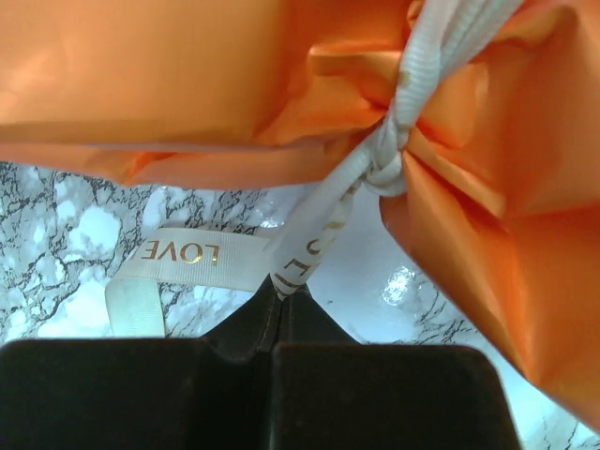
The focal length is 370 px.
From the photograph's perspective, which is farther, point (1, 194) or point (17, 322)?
point (17, 322)

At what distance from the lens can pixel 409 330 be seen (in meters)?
0.18

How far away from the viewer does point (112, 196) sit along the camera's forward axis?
17.4 cm

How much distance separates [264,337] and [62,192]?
0.495 ft

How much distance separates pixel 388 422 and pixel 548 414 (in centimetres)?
20.8

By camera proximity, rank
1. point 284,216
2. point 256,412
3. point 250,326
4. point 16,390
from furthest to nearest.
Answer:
point 284,216 → point 250,326 → point 256,412 → point 16,390

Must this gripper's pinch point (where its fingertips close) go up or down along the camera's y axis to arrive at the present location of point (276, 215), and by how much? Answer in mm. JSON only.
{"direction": "up", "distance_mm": 25}

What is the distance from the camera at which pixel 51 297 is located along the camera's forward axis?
19.5 centimetres

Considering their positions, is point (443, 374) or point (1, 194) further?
point (1, 194)

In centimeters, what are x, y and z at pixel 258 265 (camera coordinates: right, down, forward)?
(-2.1, 1.7, 17.5)

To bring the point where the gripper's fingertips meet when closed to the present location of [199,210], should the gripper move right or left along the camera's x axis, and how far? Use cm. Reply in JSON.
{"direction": "left", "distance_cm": 4.2}

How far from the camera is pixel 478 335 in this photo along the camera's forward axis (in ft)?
0.57

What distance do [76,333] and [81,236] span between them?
58mm

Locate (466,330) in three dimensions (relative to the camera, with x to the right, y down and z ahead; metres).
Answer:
(0.078, 0.048, 0.174)

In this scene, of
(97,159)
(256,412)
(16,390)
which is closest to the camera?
(16,390)

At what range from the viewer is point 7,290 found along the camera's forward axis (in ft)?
0.65

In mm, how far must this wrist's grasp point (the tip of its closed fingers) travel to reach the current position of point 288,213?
32

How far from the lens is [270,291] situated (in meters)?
0.12

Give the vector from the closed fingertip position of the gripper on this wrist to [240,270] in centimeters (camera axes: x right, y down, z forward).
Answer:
(-2.3, 0.1, 2.7)

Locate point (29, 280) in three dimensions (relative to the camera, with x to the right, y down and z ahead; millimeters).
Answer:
(-146, 27, 194)

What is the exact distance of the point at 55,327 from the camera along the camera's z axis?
201 mm

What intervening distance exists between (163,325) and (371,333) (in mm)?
108

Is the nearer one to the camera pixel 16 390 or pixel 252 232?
pixel 16 390

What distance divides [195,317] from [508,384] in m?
0.16

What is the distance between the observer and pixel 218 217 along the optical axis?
0.17 m

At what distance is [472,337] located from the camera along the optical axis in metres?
0.17
